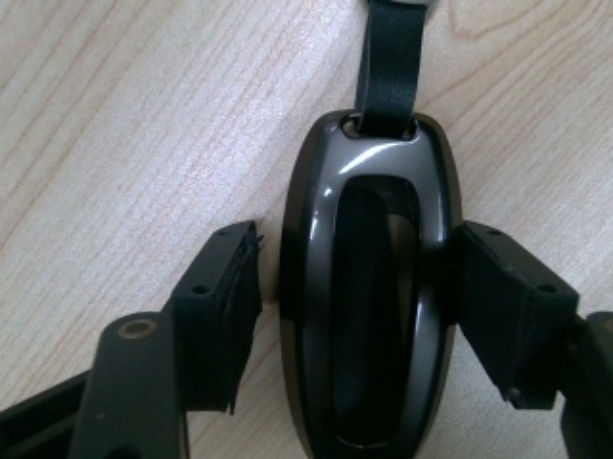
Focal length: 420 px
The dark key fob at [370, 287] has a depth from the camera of 0.09 m.
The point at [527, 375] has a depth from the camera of 0.07 m.
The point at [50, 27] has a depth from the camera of 0.10 m.
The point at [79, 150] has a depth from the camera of 0.11 m.
